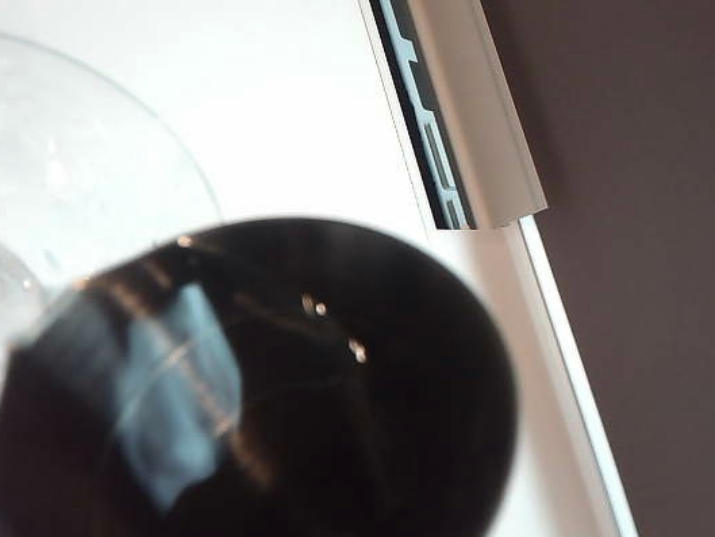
* **pixel (200, 150) vs pixel (302, 29) closest:** pixel (200, 150)
* **additional distance pixel (564, 441) beyond pixel (85, 37):** 20.4 cm
* **larger camera distance pixel (571, 459) or pixel (235, 103):** pixel (571, 459)
* **point-to-point distance pixel (571, 459)–pixel (598, 482):** 4.6 cm
* **pixel (598, 482) distance to camera:** 55.4 cm
* **pixel (235, 103) to pixel (85, 37) dist:** 9.1 cm
